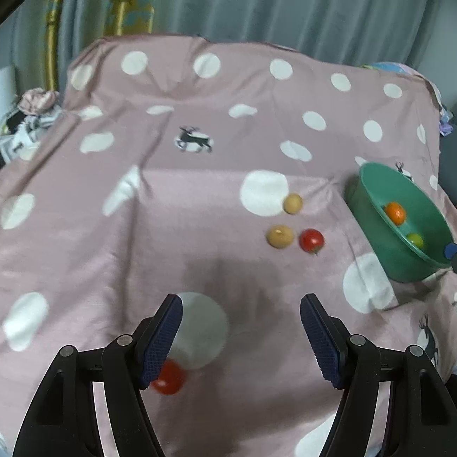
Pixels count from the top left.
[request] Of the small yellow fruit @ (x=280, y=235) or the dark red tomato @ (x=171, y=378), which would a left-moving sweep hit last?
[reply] the dark red tomato
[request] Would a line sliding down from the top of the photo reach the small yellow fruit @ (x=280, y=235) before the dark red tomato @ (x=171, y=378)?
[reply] yes
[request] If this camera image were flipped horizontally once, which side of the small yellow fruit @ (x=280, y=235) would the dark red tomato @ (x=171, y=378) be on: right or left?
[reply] right
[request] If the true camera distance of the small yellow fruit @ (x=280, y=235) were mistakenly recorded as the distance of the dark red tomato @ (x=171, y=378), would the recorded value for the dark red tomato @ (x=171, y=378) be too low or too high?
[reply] too high
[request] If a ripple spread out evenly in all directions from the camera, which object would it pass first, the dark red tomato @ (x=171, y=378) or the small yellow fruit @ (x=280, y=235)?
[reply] the dark red tomato
